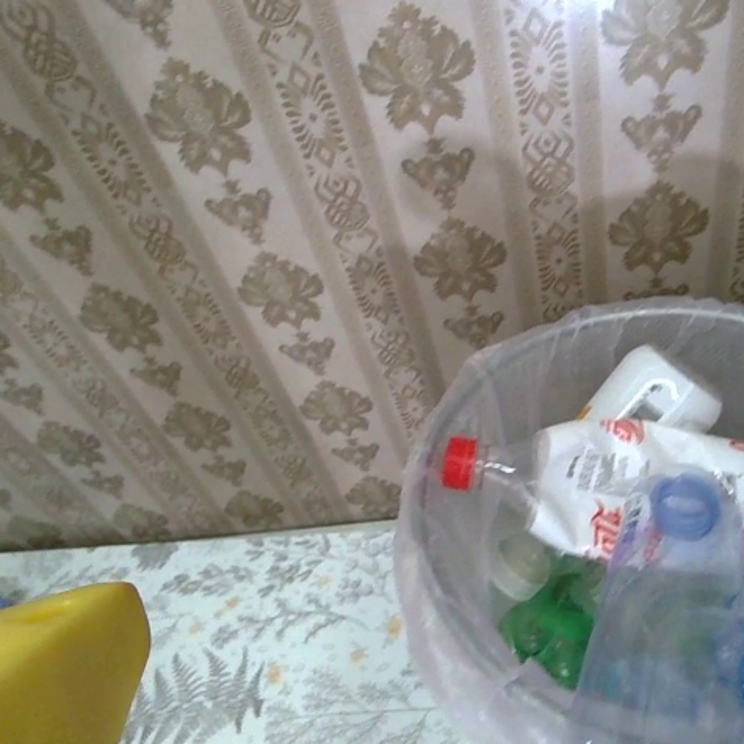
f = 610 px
Which way should the blue cap at (683, 500) slide to get farther from the centre of the photo, right or left?
right
To approach the blue cap at (683, 500) from its side facing away from the gripper, should you come in from the right or left, in the camera's view?
right
